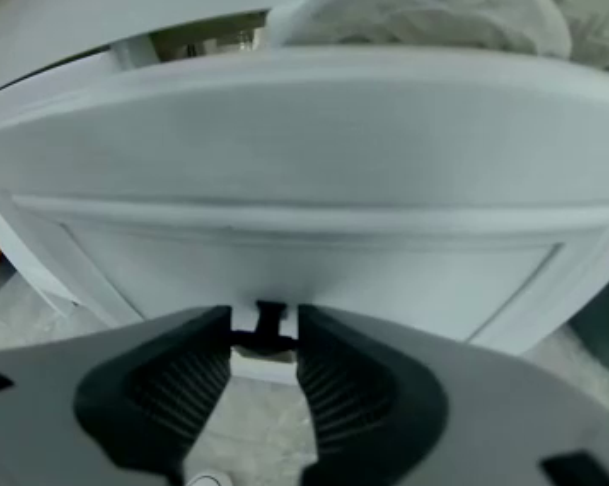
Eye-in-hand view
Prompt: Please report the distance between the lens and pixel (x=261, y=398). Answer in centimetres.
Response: 55.5 cm

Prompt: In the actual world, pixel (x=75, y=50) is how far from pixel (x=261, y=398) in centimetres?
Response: 66.5 cm

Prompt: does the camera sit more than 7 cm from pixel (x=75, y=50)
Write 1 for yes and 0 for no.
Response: 1

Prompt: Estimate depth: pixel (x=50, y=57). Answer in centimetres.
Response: 11.4 cm

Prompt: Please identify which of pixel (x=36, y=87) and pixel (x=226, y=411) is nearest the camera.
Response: pixel (x=36, y=87)

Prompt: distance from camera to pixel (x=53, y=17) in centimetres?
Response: 9.0 cm

